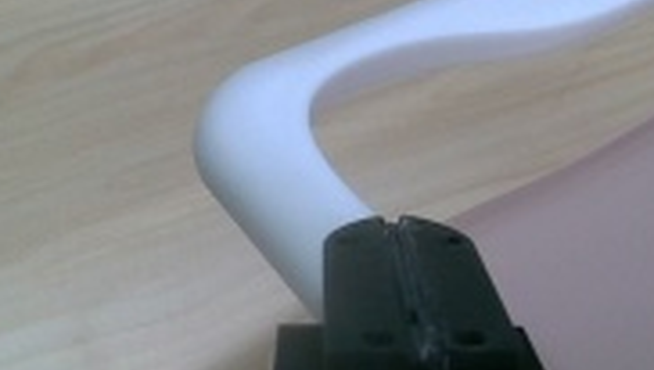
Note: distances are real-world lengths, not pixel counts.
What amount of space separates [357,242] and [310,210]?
23mm

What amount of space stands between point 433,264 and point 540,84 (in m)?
0.34

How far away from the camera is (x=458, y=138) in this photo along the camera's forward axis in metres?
0.39

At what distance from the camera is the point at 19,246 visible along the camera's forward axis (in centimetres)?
31.5

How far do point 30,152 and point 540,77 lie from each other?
10.09 inches

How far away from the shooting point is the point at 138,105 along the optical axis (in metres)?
0.35

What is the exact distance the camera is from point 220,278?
330 millimetres

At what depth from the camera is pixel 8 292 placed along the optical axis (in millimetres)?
307

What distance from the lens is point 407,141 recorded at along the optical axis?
380mm

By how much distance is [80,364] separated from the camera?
0.993 feet

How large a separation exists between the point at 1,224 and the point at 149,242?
6.0 cm

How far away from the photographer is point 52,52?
351mm

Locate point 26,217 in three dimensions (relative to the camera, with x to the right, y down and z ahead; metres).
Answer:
(-0.124, 0.014, 0.320)

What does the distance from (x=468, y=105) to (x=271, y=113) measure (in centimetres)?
27.0

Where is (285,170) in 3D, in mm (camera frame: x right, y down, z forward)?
(-7, -2, 134)

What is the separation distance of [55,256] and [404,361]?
0.872ft

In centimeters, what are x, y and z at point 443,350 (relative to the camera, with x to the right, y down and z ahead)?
(1.2, 1.7, 7.9)

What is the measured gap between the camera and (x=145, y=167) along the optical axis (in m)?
0.34
